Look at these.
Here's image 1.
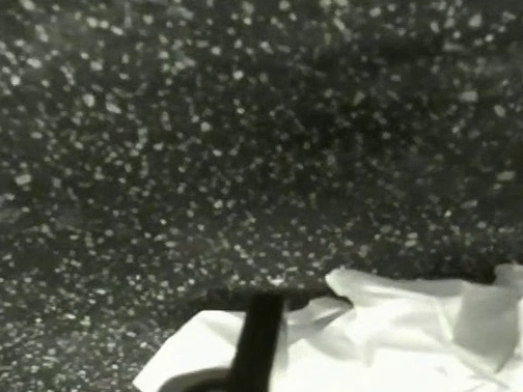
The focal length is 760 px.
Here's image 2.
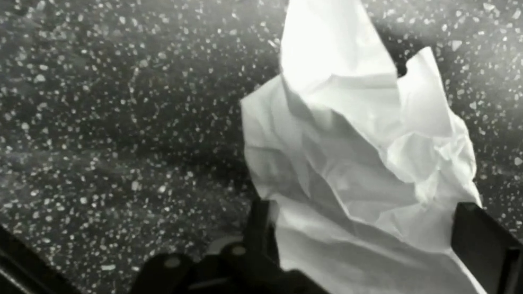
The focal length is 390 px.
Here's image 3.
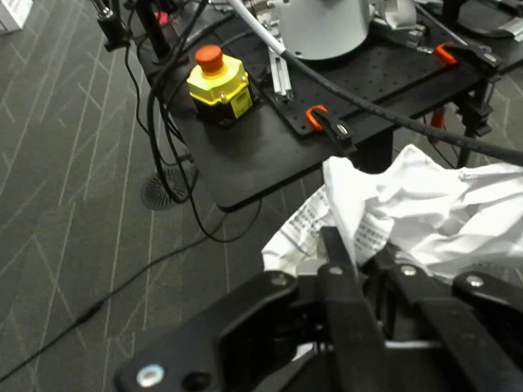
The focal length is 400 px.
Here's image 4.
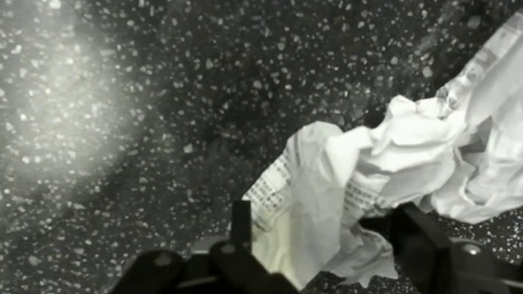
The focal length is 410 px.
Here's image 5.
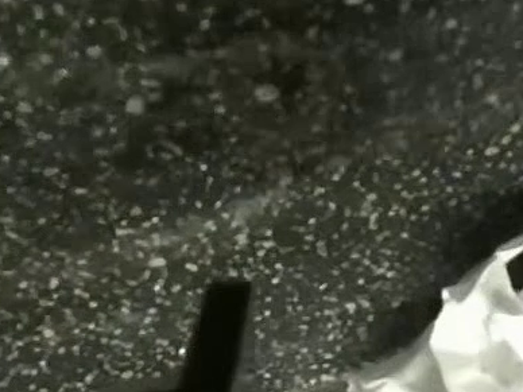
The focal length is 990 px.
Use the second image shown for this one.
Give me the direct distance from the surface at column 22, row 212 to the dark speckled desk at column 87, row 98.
The Euclidean distance from the surface at column 22, row 212 to the dark speckled desk at column 87, row 98 measures 6.2 cm.
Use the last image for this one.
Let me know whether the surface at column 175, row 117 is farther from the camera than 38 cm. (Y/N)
N
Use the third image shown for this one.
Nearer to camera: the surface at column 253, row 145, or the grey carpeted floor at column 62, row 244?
Between the surface at column 253, row 145 and the grey carpeted floor at column 62, row 244, the one more in the foreground is the surface at column 253, row 145.
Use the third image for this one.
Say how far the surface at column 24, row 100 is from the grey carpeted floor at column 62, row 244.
From the surface at column 24, row 100 to the grey carpeted floor at column 62, row 244 it is 108.8 cm.
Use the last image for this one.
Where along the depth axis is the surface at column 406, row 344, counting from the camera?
From the look of it, the surface at column 406, row 344 is 26.2 cm from the camera.
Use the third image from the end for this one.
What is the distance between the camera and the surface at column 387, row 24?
The surface at column 387, row 24 is at a depth of 60.8 cm.
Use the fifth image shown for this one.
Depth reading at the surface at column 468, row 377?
The surface at column 468, row 377 has a depth from the camera of 22.9 cm.
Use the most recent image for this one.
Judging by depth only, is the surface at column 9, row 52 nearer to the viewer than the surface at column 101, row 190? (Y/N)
Y
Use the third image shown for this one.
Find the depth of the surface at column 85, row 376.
The range from the camera to the surface at column 85, row 376 is 118.1 cm.
